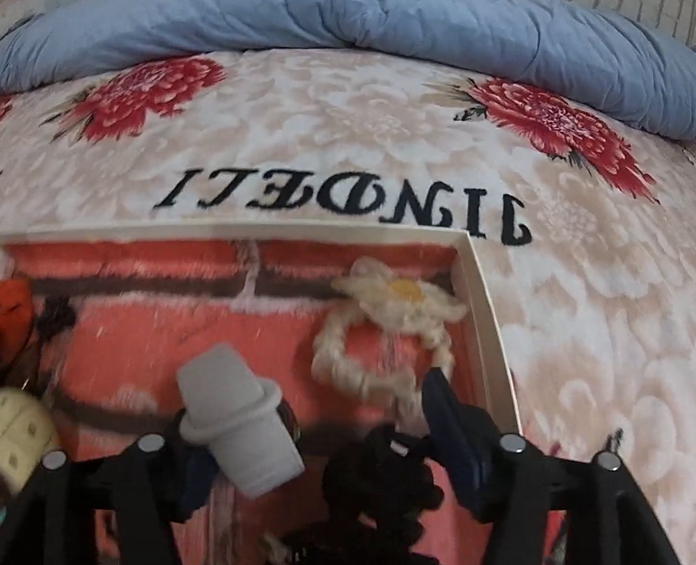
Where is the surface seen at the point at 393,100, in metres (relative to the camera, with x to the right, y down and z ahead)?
(0.051, -0.199, 0.350)

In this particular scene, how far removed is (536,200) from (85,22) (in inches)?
31.10

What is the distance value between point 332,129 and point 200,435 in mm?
285

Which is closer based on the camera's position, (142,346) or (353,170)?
(142,346)

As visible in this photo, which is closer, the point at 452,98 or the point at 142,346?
the point at 142,346

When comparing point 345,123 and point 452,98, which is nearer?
point 345,123

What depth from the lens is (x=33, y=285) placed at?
0.569 ft

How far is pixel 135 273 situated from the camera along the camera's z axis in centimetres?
18.8

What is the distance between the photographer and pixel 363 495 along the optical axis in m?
0.10

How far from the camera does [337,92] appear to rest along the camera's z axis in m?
0.35

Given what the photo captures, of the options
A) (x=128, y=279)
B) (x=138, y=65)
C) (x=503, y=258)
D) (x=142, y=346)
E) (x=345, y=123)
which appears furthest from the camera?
(x=138, y=65)

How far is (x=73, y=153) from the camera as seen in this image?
28.2 cm

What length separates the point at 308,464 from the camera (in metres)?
0.14

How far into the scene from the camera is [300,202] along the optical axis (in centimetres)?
23.8

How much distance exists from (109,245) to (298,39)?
446 mm

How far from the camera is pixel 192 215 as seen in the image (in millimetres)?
226

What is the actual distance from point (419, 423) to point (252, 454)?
8.8 cm

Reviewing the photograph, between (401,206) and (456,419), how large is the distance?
0.18m

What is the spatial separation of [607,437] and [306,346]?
181 mm

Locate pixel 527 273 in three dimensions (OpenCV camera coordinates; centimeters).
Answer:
(12.0, -0.6, 21.5)

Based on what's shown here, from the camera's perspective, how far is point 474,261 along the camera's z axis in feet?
0.58

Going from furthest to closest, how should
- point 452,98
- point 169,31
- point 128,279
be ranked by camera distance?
1. point 169,31
2. point 452,98
3. point 128,279

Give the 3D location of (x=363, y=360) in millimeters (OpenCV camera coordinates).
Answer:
(8, 38, 171)
